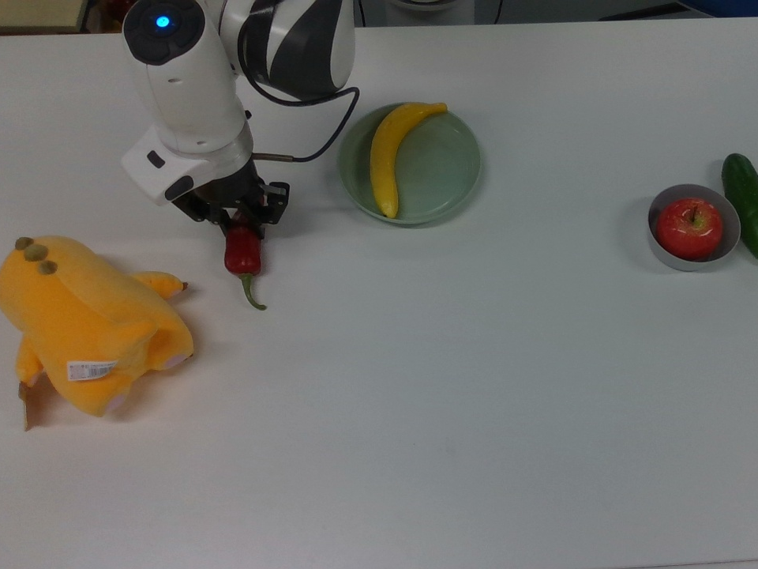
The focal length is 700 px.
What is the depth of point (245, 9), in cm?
65.7
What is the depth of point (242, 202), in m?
0.82
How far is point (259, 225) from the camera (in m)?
0.89
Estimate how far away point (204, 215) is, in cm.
86.8
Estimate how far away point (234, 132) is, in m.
0.70
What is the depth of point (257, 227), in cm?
89.1
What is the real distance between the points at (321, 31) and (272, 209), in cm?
26.3
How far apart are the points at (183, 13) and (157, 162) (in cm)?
16.7
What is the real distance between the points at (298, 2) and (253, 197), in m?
0.26
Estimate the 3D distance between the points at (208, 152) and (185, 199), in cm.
15.6
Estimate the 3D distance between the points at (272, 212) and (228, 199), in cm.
7.7
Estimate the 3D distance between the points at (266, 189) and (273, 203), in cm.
2.0
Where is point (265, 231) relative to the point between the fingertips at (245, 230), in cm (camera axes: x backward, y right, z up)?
1.0, 3.0, -0.3
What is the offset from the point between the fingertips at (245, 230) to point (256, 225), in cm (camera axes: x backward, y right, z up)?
3.3, 2.5, 0.3
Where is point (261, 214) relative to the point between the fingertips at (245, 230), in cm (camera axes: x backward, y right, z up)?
4.5, 3.6, 1.6
